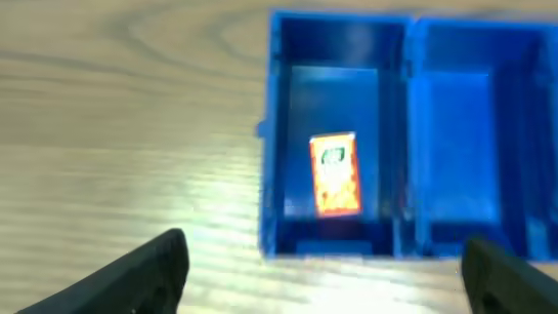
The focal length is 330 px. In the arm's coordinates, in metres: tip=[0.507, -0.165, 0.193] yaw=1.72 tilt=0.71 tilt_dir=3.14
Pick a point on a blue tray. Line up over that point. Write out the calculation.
Blue tray: at (409, 47)
Spot straight below the gripper: (303, 224)
Gap right in the picture ≈ 0.066 m
Gap up in the picture ≈ 0.122 m
Picture right, in the arm's axes = (cos(yaw), sin(yaw)) = (cos(1.72), sin(1.72)) = (-0.149, 0.989)
Picture up, in the arm's axes = (-sin(yaw), cos(yaw)) = (-0.989, -0.149)
Move = gap right × picture right + gap up × picture up = 0.066 × (-0.149, 0.989) + 0.122 × (-0.989, -0.149) = (-0.130, 0.047) m
New position = tip + move = (0.507, -0.165) + (-0.130, 0.047) = (0.377, -0.118) m
Length of the move = √((-0.130)² + 0.047²) = 0.138 m
Lined up before moving (within 0.02 m)? 0.138 ≥ 0.02, so no
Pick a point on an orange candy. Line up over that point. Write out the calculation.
Orange candy: at (335, 174)
Spot straight below the gripper: (303, 224)
Gap right in the picture ≈ 0.024 m
Gap up in the picture ≈ 0.040 m
Picture right, in the arm's axes = (cos(yaw), sin(yaw)) = (cos(1.72), sin(1.72)) = (-0.149, 0.989)
Picture up, in the arm's axes = (-sin(yaw), cos(yaw)) = (-0.989, -0.149)
Move = gap right × picture right + gap up × picture up = 0.024 × (-0.149, 0.989) + 0.040 × (-0.989, -0.149) = (-0.043, 0.018) m
New position = tip + move = (0.507, -0.165) + (-0.043, 0.018) = (0.464, -0.147) m
Length of the move = √((-0.043)² + 0.018²) = 0.047 m
Lined up before moving (within 0.02 m)? 0.047 ≥ 0.02, so no
